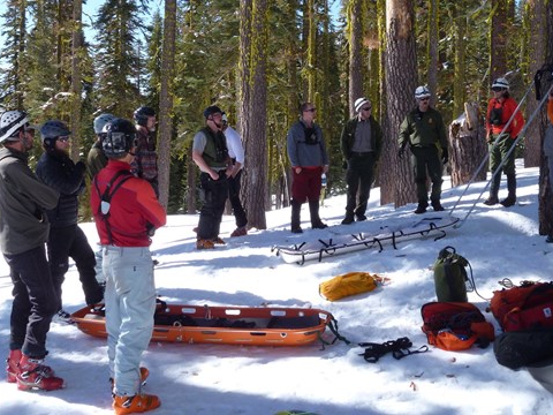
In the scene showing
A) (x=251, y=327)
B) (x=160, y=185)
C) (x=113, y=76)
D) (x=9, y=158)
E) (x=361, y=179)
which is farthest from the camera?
(x=113, y=76)

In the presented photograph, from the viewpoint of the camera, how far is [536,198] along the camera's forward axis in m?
9.79

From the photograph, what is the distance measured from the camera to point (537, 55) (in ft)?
47.3

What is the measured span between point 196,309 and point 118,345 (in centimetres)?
192

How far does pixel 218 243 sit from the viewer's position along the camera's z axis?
392 inches

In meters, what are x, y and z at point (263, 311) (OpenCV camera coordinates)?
(-0.14, 1.12, 6.22)

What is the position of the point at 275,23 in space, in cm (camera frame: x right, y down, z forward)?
(-2, -703, 2212)

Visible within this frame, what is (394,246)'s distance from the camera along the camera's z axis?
8.18 metres

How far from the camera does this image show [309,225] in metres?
11.0

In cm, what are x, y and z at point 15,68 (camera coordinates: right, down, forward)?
(-1424, -758, 3205)

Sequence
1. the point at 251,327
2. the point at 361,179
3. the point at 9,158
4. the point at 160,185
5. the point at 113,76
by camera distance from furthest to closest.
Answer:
the point at 113,76 > the point at 160,185 > the point at 361,179 > the point at 251,327 > the point at 9,158

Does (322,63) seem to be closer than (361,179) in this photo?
No

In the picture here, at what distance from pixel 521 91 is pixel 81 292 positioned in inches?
604

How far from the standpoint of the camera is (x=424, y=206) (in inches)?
388

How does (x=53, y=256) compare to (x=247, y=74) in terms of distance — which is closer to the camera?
(x=53, y=256)

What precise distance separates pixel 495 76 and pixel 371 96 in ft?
13.5

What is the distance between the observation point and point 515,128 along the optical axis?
32.1 feet

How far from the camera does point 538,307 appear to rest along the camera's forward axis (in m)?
5.02

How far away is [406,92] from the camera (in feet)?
37.5

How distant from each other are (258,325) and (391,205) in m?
7.65

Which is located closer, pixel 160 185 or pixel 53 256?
pixel 53 256

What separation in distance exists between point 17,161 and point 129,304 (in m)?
1.57

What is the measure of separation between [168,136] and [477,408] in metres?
15.3
